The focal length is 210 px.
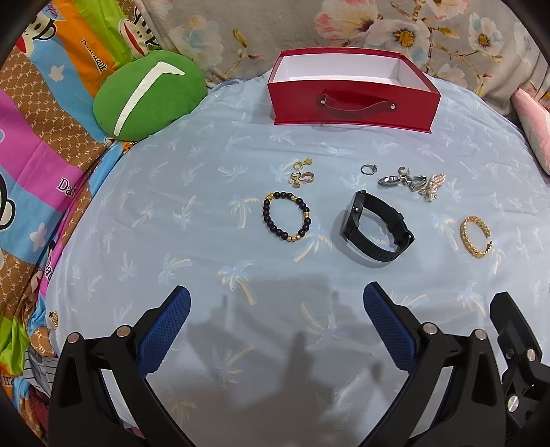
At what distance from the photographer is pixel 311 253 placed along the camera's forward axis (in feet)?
0.720

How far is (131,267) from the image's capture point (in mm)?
244

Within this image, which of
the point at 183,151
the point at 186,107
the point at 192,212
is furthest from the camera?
the point at 186,107

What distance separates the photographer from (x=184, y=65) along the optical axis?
18.96 inches

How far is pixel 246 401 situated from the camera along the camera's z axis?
5.55 inches

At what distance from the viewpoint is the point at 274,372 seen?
0.156 meters

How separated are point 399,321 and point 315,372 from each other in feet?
0.398

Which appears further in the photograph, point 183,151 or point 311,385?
point 183,151

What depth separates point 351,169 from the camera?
0.923 ft

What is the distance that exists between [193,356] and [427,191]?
13.59 inches

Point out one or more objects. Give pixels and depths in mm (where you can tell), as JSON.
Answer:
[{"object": "green round cushion", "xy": [148, 95], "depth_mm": 438}, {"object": "small silver ring", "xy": [369, 169]}, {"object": "gold cuff bangle", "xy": [476, 237]}, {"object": "light blue palm-print cloth", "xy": [206, 241], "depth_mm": 250}, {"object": "black beaded bracelet", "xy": [287, 217]}, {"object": "open red box", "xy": [354, 107], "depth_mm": 322}]

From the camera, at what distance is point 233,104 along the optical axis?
47.1 centimetres

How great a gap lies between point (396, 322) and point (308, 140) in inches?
12.66

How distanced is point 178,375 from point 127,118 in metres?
0.603

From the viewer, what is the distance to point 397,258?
196mm

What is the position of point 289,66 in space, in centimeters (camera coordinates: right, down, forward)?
(4.0, -42.6, 46.1)

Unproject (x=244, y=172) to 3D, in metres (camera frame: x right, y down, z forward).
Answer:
(-0.046, -0.077, 0.312)

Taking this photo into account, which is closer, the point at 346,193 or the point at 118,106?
the point at 346,193
